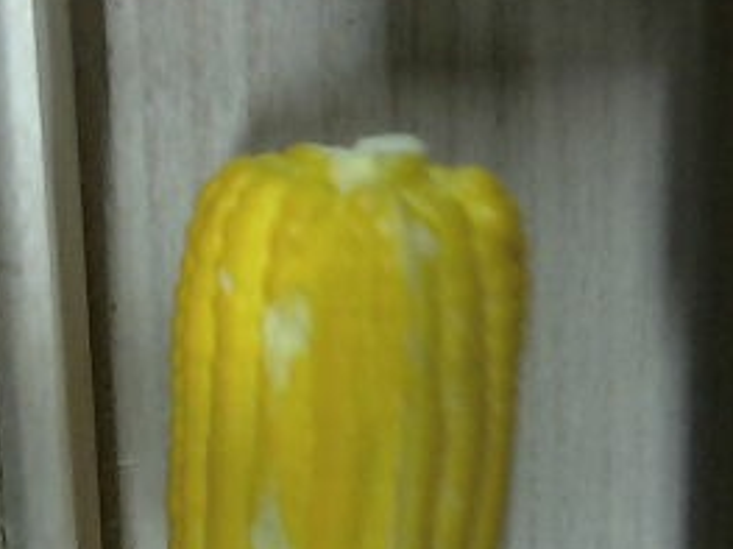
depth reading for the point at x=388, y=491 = 0.18 meters.
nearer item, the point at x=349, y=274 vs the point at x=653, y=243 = The point at x=349, y=274.
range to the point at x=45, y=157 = 0.18 meters.
